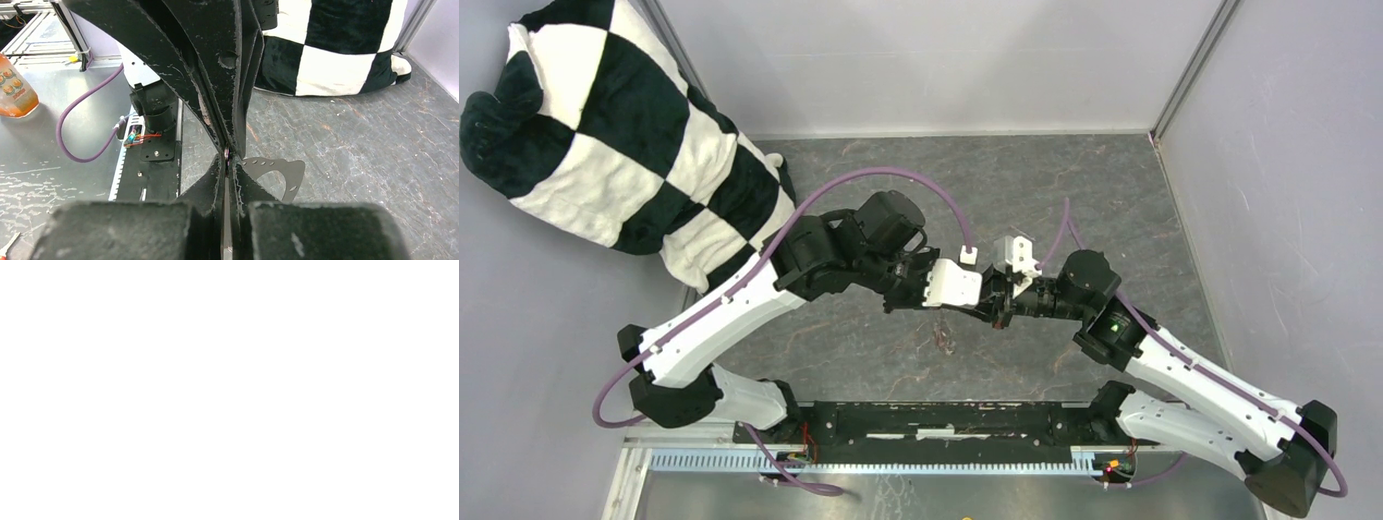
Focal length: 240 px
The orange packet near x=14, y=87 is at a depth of 529 mm.
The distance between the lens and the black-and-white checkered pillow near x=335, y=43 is 506 mm.
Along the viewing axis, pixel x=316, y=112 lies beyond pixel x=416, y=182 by 126 mm.
